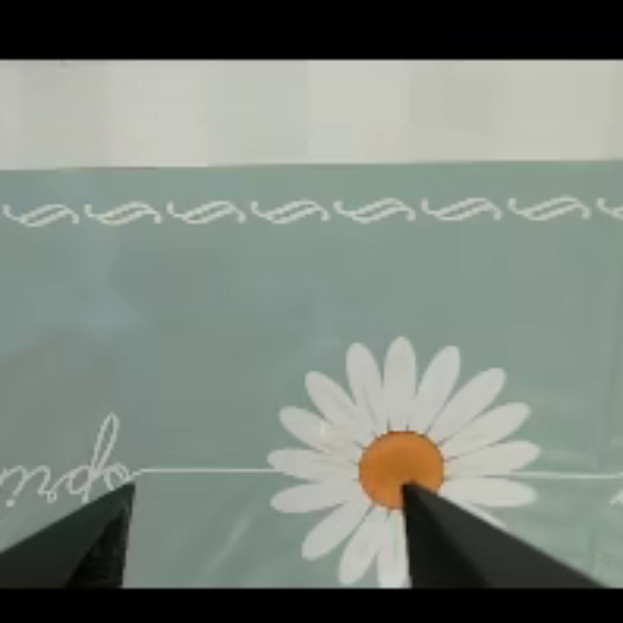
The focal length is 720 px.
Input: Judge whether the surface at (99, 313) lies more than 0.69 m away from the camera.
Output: nope
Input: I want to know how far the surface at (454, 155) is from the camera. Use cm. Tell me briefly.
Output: The distance between the lens and the surface at (454, 155) is 31 cm.
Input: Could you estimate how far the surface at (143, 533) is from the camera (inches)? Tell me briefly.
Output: The camera sees the surface at (143, 533) at a depth of 13 in.
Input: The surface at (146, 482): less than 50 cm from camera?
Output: yep
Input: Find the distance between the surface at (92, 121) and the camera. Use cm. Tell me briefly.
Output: The surface at (92, 121) is at a depth of 30 cm.
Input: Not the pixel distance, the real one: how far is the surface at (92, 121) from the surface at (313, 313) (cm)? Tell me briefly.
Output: distance from the surface at (92, 121) to the surface at (313, 313) is roughly 12 cm
